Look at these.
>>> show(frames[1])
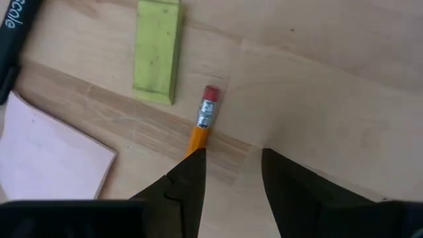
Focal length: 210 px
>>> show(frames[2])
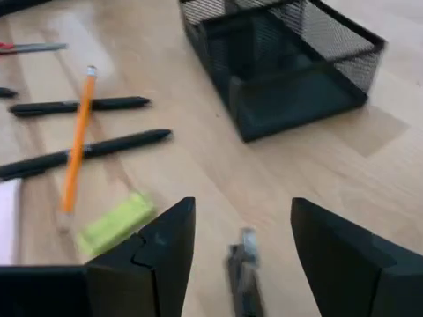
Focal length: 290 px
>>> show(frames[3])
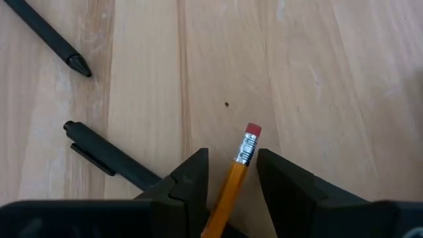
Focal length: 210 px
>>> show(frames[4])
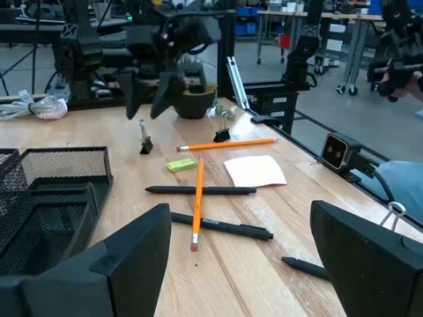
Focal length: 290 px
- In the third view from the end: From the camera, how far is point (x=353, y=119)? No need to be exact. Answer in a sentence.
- Point (x=353, y=119) lies at roughly 0.21 m from the camera.
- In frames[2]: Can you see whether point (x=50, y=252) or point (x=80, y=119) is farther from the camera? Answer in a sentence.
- As for point (x=50, y=252) and point (x=80, y=119), the farther away is point (x=80, y=119).
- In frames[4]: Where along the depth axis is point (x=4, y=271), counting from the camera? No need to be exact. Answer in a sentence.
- The distance between the lens and point (x=4, y=271) is 0.24 m.
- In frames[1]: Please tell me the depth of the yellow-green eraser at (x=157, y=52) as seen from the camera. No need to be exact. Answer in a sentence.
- The z-distance from the camera to the yellow-green eraser at (x=157, y=52) is 0.10 m.
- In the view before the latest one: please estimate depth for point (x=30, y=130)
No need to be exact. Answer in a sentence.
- Point (x=30, y=130) is at a depth of 0.12 m.
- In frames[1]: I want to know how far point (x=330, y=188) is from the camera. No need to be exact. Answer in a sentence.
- Measured from the camera, point (x=330, y=188) is 0.06 m away.
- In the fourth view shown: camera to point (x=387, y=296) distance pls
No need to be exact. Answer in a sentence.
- The range from the camera to point (x=387, y=296) is 0.07 m.
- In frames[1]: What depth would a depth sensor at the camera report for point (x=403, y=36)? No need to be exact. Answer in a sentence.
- In camera coordinates, point (x=403, y=36) has a depth of 0.08 m.
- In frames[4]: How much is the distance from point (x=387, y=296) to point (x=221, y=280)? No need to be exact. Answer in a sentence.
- The estimated distance from point (x=221, y=280) to point (x=387, y=296) is 0.21 m.
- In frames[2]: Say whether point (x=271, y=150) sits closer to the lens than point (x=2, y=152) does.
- yes
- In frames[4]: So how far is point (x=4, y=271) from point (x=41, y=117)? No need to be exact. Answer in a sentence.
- The distance separating point (x=4, y=271) and point (x=41, y=117) is roughly 0.44 m.
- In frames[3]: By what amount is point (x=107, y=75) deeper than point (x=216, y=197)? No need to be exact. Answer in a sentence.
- The distance from the camera to point (x=107, y=75) minus the distance to point (x=216, y=197) comes out to 0.02 m.
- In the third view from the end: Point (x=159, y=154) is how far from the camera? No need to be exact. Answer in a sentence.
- The distance between the lens and point (x=159, y=154) is 0.22 m.
